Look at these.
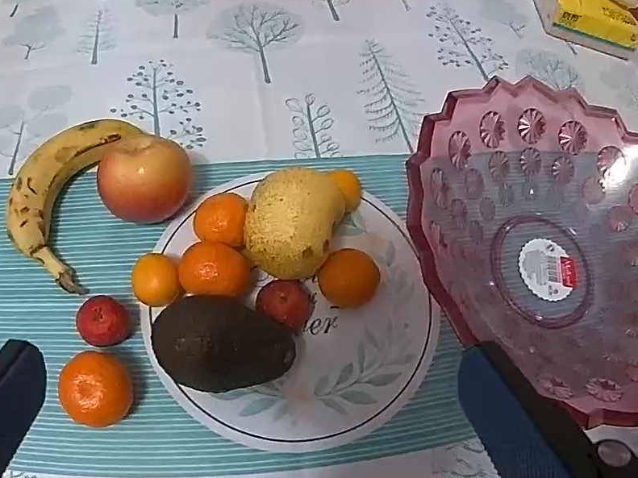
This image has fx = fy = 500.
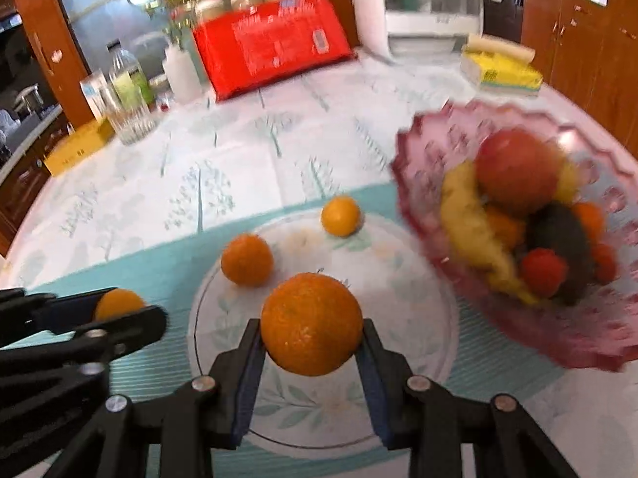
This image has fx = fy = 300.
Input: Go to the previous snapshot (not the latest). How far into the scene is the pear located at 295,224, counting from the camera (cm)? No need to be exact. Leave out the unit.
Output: 29
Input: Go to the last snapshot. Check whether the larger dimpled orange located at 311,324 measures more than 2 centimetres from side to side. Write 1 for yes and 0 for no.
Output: 1
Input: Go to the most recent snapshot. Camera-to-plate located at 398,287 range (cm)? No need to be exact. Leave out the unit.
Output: 21
